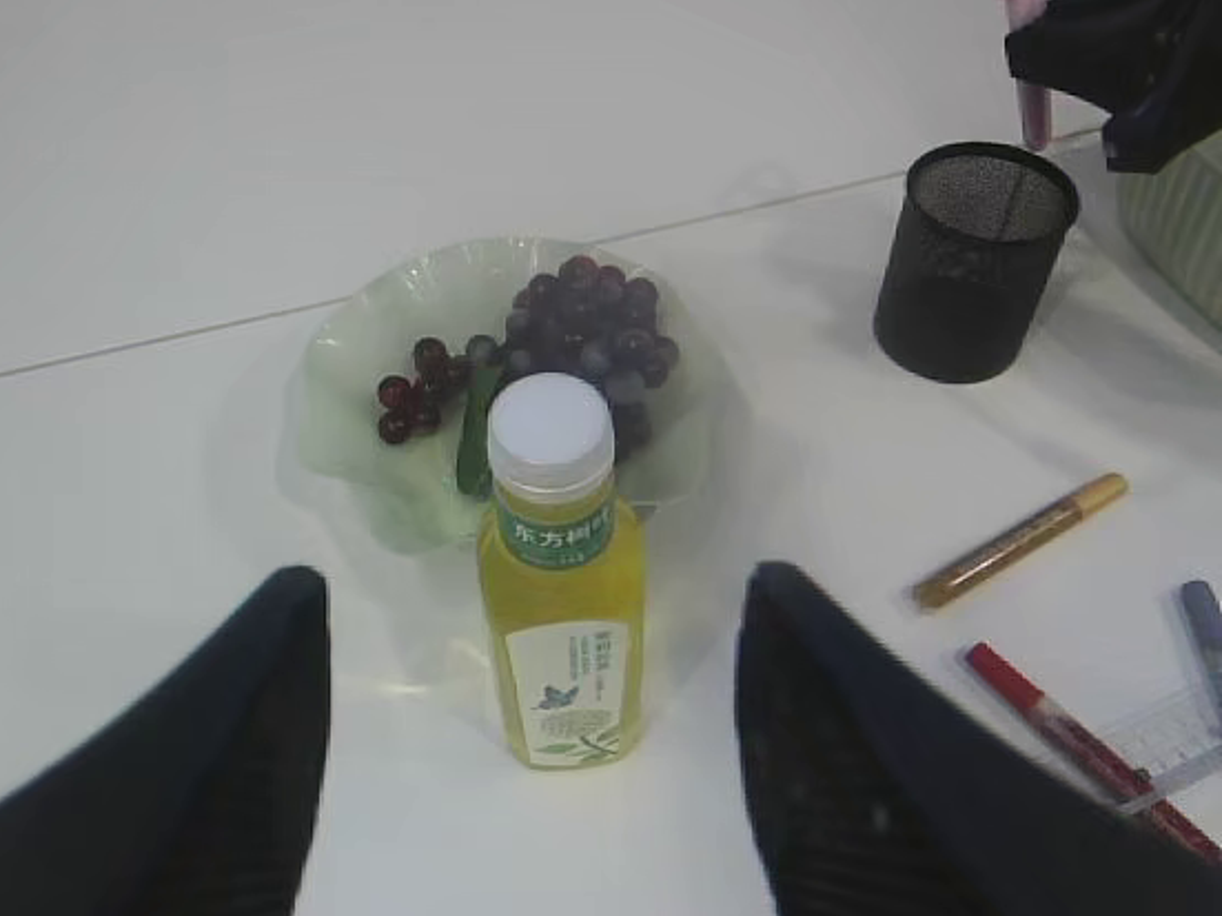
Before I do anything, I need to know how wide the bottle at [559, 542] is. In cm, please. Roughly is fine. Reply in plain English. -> Somewhere near 6 cm.
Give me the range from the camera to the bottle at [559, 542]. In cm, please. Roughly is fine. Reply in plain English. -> About 36 cm from the camera.
